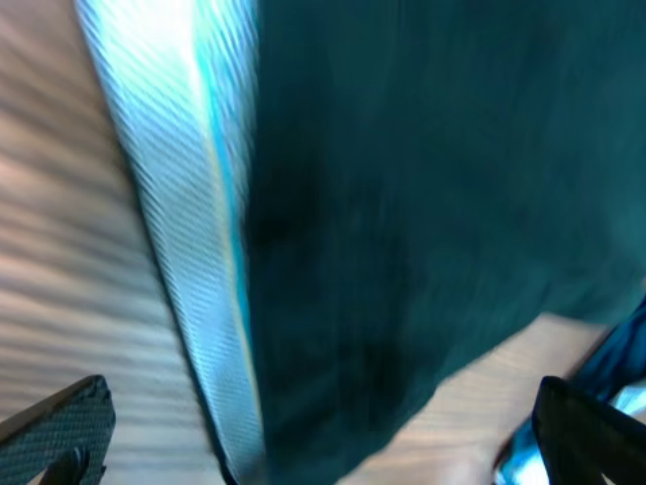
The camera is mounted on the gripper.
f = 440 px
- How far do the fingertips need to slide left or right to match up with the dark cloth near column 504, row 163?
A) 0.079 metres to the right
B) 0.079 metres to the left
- A
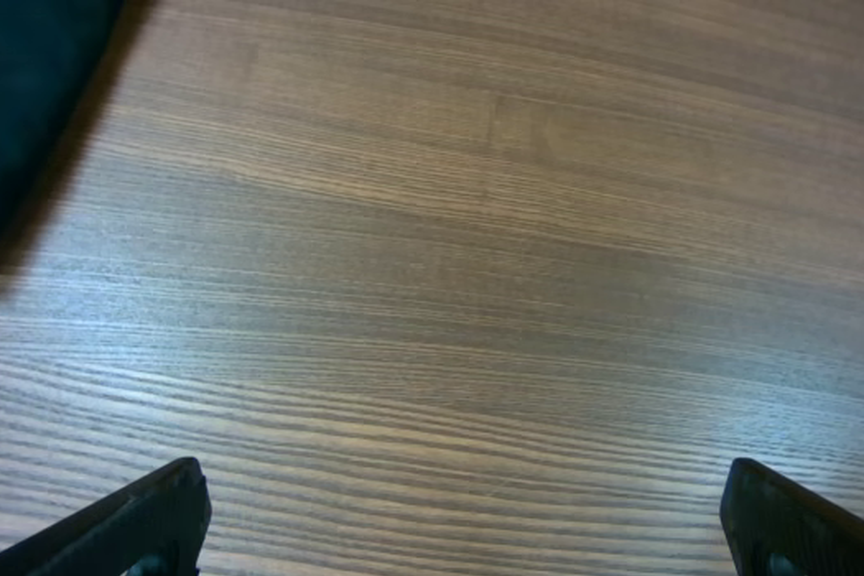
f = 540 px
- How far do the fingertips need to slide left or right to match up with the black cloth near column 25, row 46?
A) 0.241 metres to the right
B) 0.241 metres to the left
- B
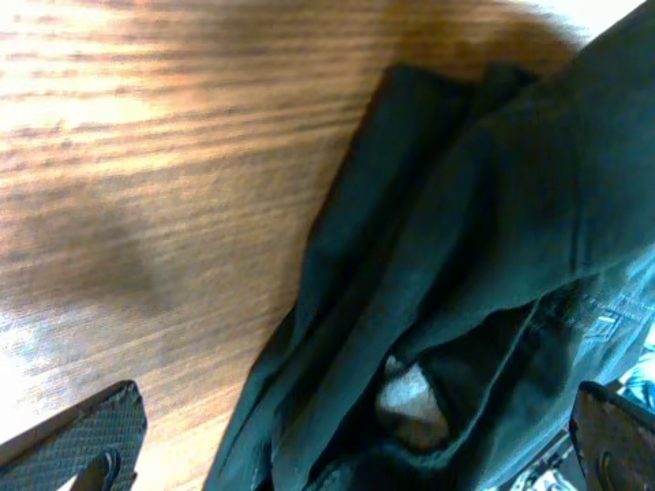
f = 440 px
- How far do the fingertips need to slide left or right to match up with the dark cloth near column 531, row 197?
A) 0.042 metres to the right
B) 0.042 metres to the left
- A
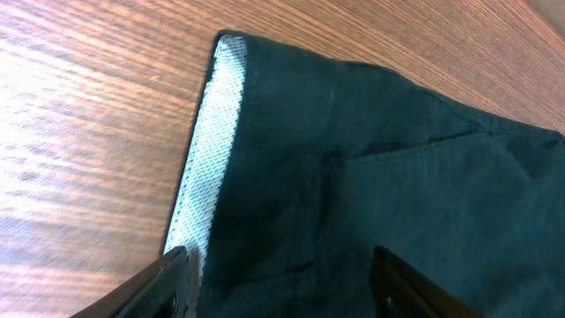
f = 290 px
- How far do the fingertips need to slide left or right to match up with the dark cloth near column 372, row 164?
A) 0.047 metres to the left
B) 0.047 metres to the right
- B
